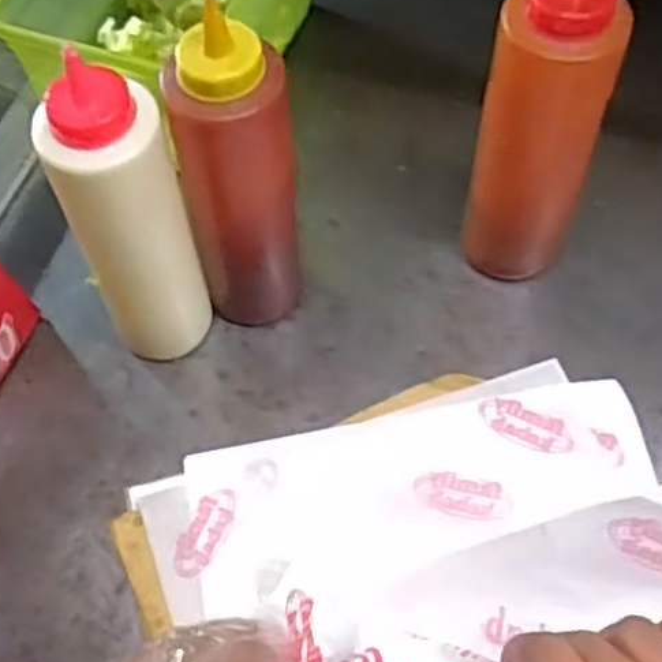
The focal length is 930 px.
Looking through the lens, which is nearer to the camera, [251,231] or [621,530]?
[621,530]

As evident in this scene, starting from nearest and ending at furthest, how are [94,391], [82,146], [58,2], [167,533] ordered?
[82,146] < [167,533] < [94,391] < [58,2]

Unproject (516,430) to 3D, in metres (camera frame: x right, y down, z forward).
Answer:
(0.103, 0.057, 0.525)

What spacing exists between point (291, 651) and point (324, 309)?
224 millimetres

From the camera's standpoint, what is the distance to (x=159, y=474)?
533 mm

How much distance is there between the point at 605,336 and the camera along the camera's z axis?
0.562 m

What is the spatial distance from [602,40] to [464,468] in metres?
0.221

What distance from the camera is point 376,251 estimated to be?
1.987 ft

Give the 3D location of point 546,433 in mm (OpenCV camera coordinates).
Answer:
(119, 58, 523)

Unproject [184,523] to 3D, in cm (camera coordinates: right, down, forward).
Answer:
(-8.1, 10.7, 50.6)

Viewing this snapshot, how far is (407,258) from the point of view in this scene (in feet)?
1.973

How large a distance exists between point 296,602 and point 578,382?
20.9cm

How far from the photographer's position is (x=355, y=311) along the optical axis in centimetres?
58.4

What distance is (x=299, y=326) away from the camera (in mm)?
584

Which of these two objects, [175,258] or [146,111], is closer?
[146,111]

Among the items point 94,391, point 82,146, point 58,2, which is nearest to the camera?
point 82,146

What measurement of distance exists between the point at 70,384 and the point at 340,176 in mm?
225

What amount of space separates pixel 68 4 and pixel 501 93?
35.2cm

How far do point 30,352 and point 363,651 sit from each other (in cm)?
28.7

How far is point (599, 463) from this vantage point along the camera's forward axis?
20.25 inches

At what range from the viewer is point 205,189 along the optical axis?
491 mm

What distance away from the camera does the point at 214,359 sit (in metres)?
0.575

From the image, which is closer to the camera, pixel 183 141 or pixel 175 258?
pixel 183 141
